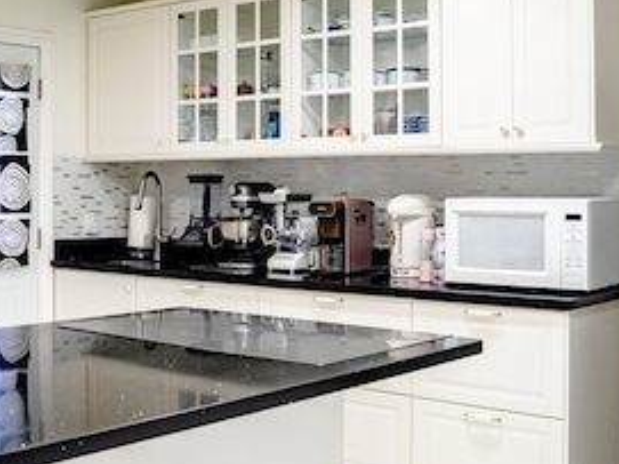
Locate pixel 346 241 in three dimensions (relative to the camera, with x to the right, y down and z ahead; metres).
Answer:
(0.15, 0.04, 4.30)

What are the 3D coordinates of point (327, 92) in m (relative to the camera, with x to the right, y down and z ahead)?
(0.08, -0.61, 4.35)

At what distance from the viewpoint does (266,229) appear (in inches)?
183

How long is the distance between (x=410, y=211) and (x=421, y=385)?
0.71 meters

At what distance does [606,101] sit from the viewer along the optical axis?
3827 millimetres

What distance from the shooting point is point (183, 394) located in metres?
1.65

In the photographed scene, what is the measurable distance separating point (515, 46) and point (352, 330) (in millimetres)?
1803

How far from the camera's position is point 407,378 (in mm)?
3865

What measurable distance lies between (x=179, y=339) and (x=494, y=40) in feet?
7.12

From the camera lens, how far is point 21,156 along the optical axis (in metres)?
4.86

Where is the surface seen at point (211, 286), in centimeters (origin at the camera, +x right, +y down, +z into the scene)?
(-43, 24, 435)

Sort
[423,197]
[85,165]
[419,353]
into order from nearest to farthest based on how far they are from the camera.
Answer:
1. [419,353]
2. [423,197]
3. [85,165]

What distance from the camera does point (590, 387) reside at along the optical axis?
3724 mm

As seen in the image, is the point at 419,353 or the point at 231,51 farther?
the point at 231,51

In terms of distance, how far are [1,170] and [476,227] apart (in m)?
2.34

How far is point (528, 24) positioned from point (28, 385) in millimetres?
2710

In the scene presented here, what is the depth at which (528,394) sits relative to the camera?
3.64m

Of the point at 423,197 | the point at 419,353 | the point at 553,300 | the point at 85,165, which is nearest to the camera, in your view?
the point at 419,353

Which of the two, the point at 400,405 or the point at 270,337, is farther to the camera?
the point at 400,405

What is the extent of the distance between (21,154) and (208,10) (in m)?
1.19

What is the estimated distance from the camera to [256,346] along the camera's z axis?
216 cm

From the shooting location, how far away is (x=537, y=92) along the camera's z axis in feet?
12.5
